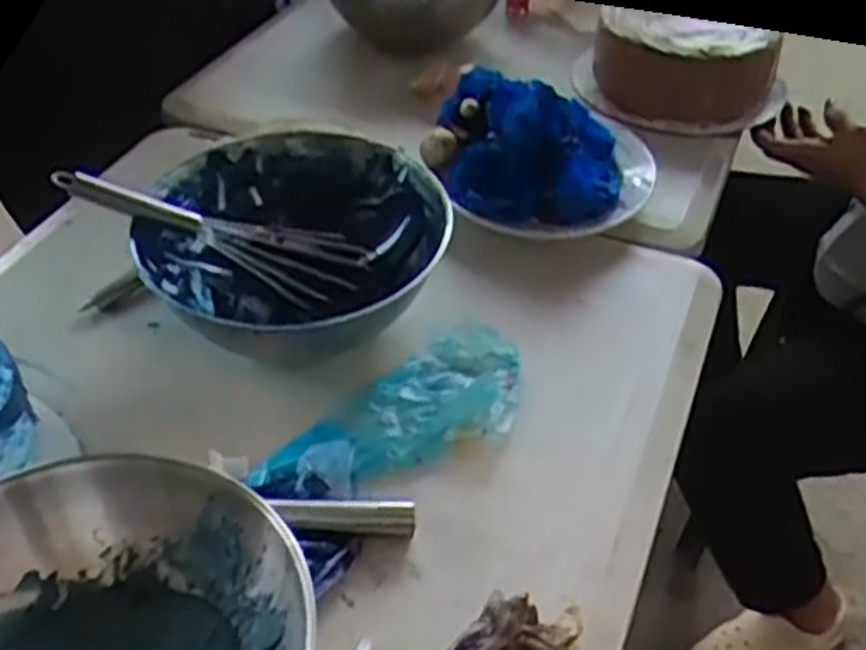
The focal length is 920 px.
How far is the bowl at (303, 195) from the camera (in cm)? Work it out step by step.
Edges: (129, 242), (450, 242)
Actual span ~ 26.0 cm
Apparent span = 450 - 129 = 321 px
Distance from the camera = focal length * actual span / apparent span = 920 * 26.0 / 321 = 74.5 cm
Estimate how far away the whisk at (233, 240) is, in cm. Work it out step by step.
Edges: (52, 181), (372, 258)
Actual span ~ 26.0 cm
Apparent span = sqrt((372 - 52)**2 + (258 - 181)**2) = 329 px
Distance from the camera = focal length * actual span / apparent span = 920 * 26.0 / 329 = 72.7 cm
